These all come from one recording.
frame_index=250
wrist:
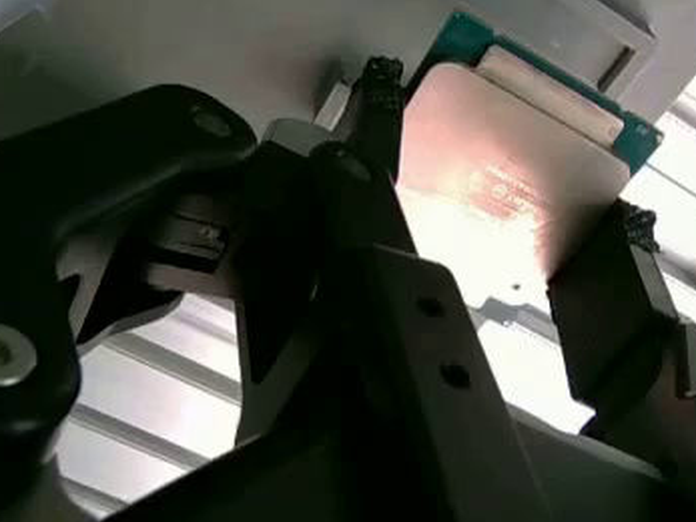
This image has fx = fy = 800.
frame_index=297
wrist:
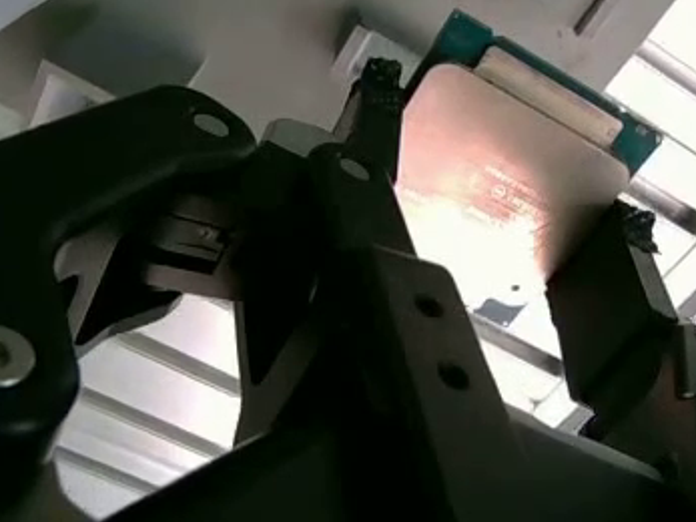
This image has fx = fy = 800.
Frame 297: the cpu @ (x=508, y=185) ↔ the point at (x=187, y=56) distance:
139 millimeters
